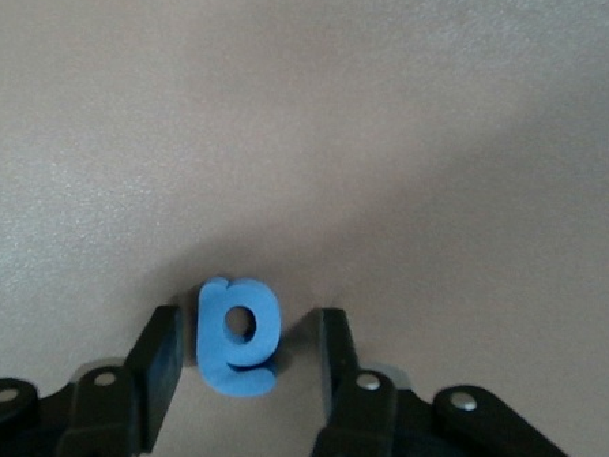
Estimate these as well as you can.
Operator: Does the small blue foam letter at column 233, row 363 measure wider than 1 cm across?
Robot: yes
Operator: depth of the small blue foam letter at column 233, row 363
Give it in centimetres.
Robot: 15.2
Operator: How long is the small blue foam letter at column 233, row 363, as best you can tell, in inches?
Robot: 1.3
